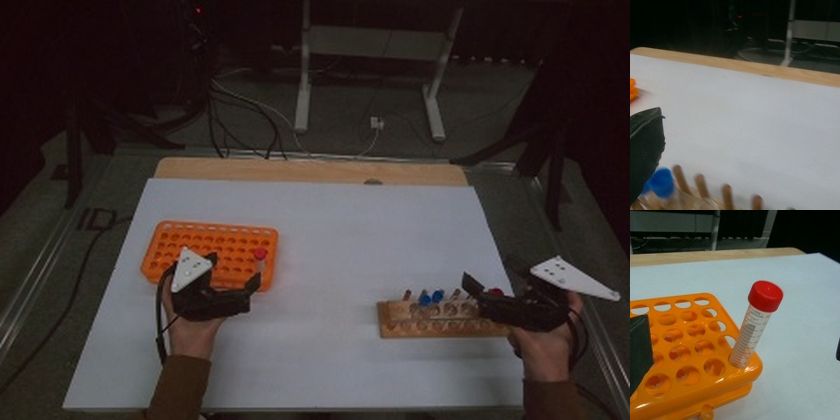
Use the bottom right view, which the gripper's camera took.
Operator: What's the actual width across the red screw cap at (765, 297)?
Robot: about 1.8 cm
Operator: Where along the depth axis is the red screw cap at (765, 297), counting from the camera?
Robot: about 11.5 cm
